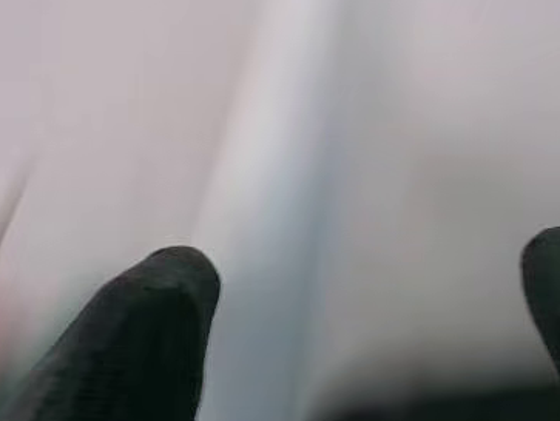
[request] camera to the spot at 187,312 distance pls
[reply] 8.6 centimeters
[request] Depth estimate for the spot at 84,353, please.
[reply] 7.0 centimeters
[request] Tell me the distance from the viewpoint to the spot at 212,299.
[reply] 9.8 centimeters
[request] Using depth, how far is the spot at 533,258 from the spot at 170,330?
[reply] 5.6 centimeters
